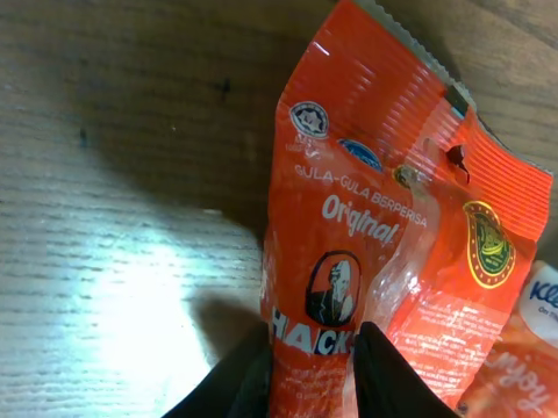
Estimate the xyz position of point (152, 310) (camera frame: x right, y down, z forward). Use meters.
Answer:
(-0.039, 0.032, 0.121)

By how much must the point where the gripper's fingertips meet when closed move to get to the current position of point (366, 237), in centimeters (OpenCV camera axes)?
(1.4, -2.7, -0.8)

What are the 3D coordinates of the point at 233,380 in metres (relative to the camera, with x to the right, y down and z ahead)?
(-0.008, 0.029, 0.065)

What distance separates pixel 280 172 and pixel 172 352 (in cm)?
7.8

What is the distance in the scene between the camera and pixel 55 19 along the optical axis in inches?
3.56

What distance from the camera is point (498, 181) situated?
122 millimetres

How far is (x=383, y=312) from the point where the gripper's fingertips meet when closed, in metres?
0.022

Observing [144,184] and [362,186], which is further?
[144,184]

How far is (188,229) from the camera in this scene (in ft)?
0.375

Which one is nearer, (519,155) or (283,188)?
(283,188)

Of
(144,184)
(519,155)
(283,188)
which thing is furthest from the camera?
(519,155)

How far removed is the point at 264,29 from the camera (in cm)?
10.0

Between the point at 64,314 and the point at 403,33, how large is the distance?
0.127m

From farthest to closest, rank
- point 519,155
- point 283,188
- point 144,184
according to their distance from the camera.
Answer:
point 519,155
point 144,184
point 283,188

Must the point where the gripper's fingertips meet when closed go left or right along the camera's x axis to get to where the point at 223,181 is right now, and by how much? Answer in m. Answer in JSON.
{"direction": "left", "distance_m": 0.023}

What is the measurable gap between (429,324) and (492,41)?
9.0 cm

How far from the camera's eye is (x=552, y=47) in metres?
0.117

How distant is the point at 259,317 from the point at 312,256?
2.32 inches

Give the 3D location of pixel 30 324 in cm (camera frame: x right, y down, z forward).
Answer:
(-7.2, 3.4, 11.5)

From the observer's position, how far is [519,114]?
123mm

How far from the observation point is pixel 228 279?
0.123m

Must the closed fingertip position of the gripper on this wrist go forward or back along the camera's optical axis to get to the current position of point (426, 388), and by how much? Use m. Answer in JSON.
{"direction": "back", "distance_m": 0.034}

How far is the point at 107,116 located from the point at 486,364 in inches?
6.25

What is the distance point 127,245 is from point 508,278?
0.116 meters

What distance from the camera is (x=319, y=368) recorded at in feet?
0.265

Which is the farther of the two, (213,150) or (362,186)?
(213,150)

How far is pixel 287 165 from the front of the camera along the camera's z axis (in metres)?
0.085
